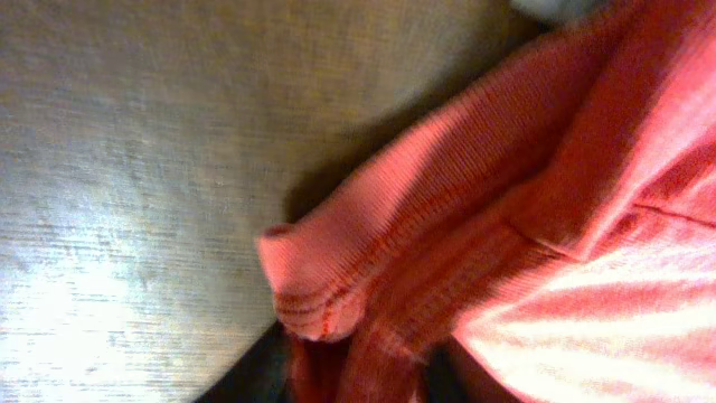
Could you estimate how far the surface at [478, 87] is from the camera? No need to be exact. Approximately 7 cm.
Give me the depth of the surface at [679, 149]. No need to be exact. The camera is 8 cm from the surface at [679, 149].
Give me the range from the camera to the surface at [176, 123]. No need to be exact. About 7 cm.
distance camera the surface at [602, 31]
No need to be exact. 7 cm or so.
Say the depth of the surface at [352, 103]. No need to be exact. That's 7 cm.
